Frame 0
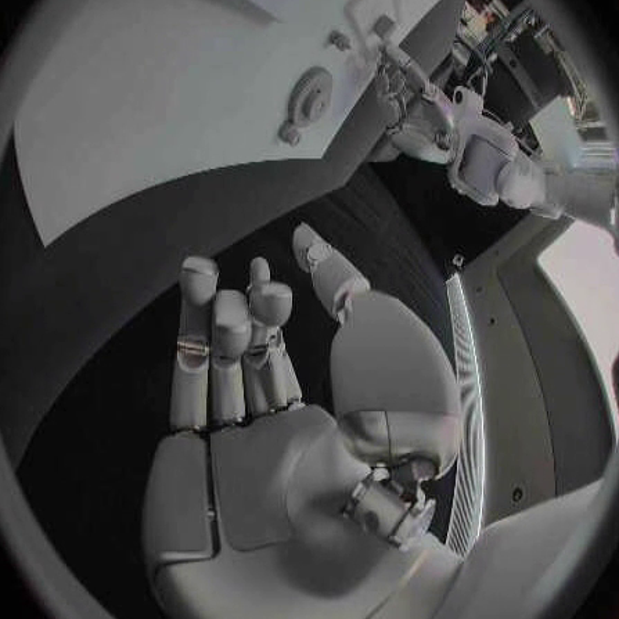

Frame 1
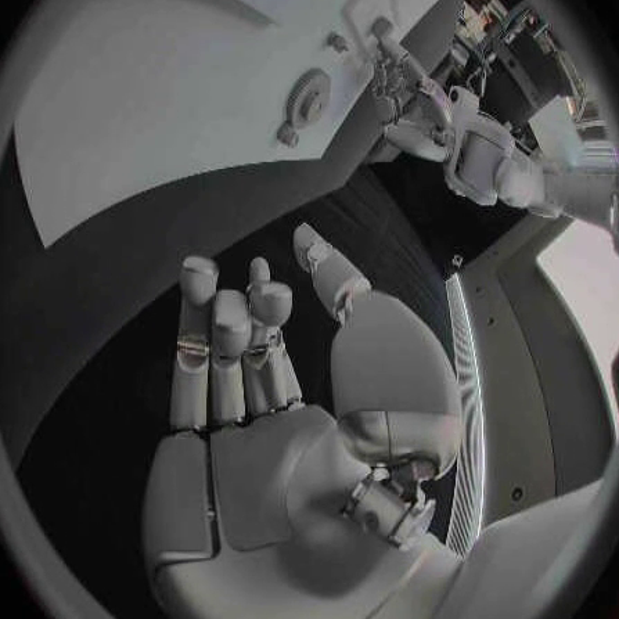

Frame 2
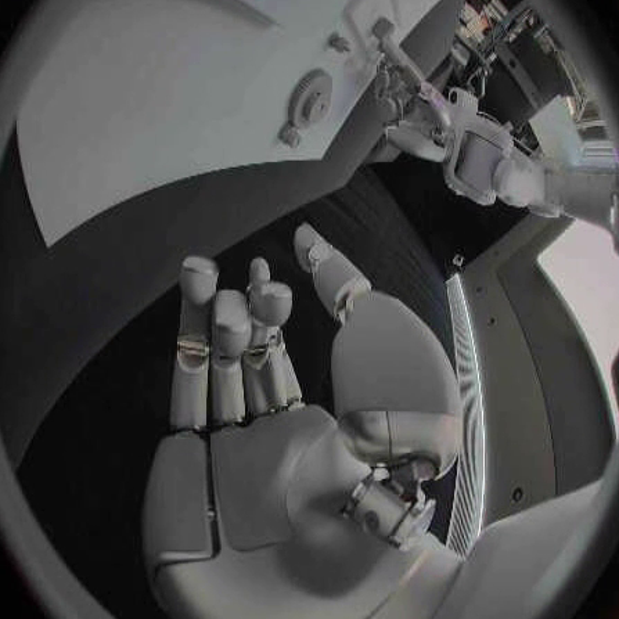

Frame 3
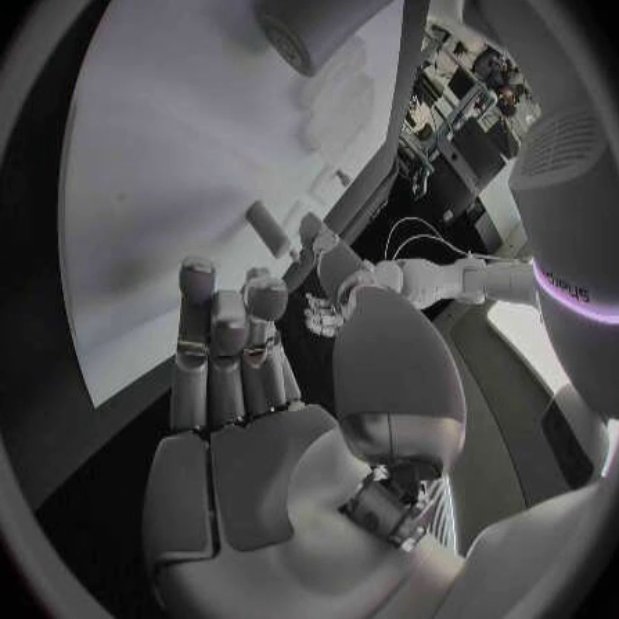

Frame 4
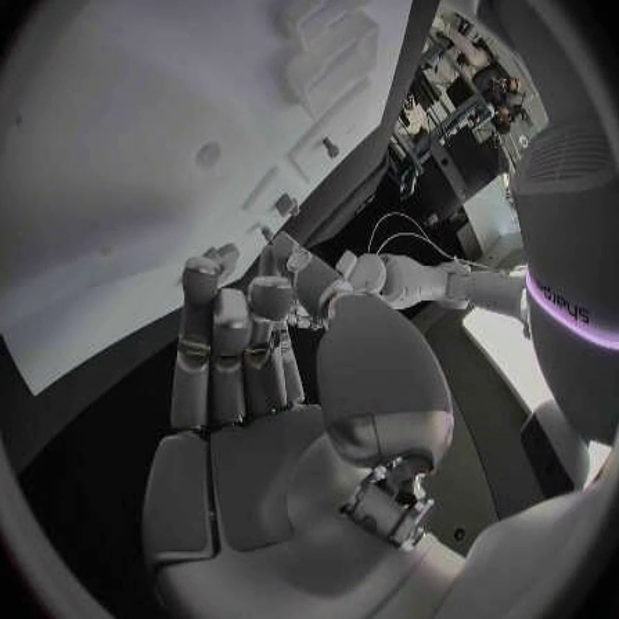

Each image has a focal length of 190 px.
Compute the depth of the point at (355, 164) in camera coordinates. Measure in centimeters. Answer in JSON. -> {"answer_cm": 39.0}
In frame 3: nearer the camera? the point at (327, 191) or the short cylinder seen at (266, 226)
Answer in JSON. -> {"answer": "short cylinder seen at (266, 226)"}
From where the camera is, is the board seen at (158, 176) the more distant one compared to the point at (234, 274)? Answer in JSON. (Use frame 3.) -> {"answer": false}
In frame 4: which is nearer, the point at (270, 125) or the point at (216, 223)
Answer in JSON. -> {"answer": "point at (270, 125)"}
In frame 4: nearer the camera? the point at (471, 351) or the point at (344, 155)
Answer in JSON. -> {"answer": "point at (344, 155)"}
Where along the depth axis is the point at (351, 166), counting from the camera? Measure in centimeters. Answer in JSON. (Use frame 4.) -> {"answer_cm": 39.0}
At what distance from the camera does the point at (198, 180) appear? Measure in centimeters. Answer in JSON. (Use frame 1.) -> {"answer_cm": 15.0}
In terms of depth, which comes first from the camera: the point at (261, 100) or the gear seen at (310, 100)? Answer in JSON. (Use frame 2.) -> {"answer": "point at (261, 100)"}
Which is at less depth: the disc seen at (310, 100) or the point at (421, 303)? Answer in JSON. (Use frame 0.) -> {"answer": "disc seen at (310, 100)"}
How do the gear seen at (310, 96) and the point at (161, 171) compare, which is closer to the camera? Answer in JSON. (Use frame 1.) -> {"answer": "point at (161, 171)"}
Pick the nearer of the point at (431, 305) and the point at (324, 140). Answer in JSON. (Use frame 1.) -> {"answer": "point at (324, 140)"}
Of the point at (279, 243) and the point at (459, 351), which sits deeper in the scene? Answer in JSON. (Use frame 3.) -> {"answer": "point at (459, 351)"}
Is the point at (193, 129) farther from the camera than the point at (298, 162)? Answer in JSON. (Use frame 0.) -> {"answer": false}
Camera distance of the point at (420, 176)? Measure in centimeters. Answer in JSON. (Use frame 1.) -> {"answer_cm": 206.7}
